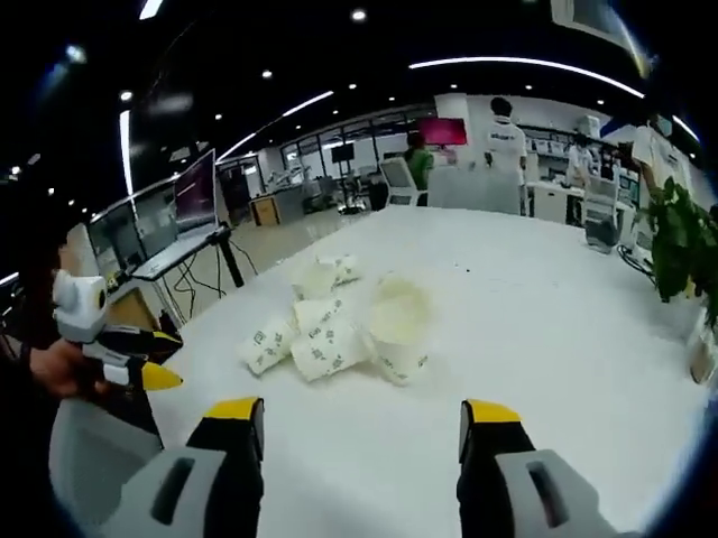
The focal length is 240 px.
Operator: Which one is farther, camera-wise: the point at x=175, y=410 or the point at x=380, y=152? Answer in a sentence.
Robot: Of the two, the point at x=175, y=410 and the point at x=380, y=152, the farther is the point at x=380, y=152.
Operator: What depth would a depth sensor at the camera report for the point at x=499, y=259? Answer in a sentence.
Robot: Along the camera's viewing axis, the point at x=499, y=259 is 502 millimeters out.
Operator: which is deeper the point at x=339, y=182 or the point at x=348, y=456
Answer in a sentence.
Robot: As for the point at x=339, y=182 and the point at x=348, y=456, the farther away is the point at x=339, y=182.
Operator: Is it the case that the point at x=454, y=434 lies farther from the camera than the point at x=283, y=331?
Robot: no
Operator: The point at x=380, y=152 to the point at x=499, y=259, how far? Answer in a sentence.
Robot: In the real scene, the point at x=380, y=152 and the point at x=499, y=259 are separated by 5183 millimeters, point to point.
